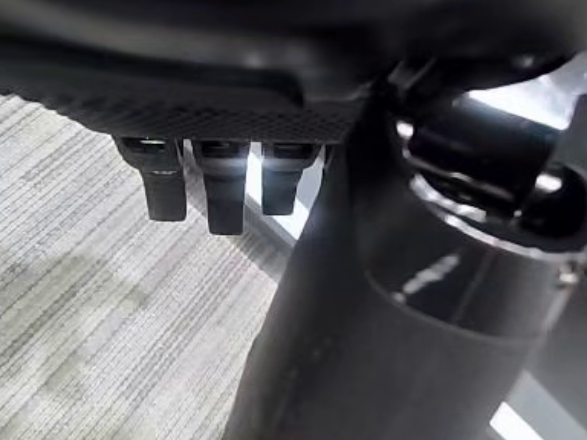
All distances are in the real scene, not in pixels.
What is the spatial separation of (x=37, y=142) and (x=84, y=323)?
9.05 inches

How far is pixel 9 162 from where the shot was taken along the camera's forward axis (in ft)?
1.808

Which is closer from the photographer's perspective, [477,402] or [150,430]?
[477,402]

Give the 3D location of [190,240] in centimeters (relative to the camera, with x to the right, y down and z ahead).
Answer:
(-14.0, 2.9, 62.5)

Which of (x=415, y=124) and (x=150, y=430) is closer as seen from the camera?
(x=415, y=124)

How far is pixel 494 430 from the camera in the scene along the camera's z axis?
25.56 inches

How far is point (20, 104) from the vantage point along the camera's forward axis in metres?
0.573

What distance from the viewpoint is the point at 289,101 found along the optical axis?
0.068m

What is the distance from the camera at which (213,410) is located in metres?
0.584

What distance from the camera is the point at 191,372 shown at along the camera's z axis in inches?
22.97

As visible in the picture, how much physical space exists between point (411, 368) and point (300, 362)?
0.017m

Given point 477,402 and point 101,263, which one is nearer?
point 477,402

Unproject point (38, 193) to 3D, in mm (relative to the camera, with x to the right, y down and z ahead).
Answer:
(-308, -31, 556)

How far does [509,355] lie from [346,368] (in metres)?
0.022

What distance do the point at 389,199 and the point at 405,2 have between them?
0.89 inches

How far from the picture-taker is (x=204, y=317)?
60.8cm

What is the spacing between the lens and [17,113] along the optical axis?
0.569 meters

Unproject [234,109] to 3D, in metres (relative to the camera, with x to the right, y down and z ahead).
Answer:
(-0.009, -0.017, 0.074)

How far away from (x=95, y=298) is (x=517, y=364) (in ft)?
1.850

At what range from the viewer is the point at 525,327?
6.1cm
